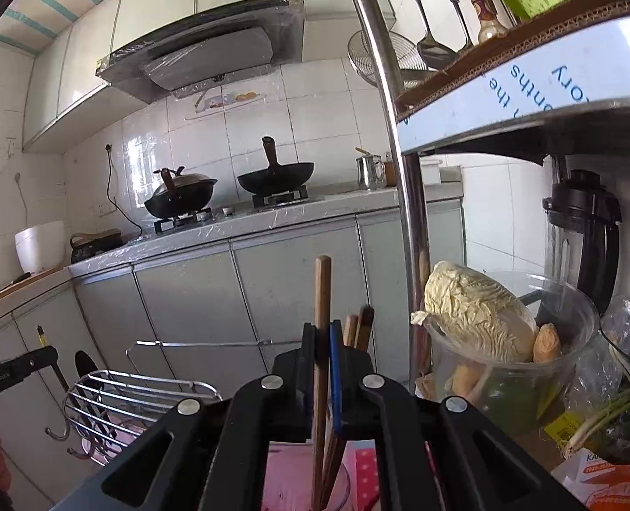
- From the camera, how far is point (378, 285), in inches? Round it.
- 34in.
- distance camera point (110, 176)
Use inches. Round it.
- 49in.
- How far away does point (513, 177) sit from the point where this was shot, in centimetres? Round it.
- 54cm.
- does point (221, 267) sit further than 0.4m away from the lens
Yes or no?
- Yes.
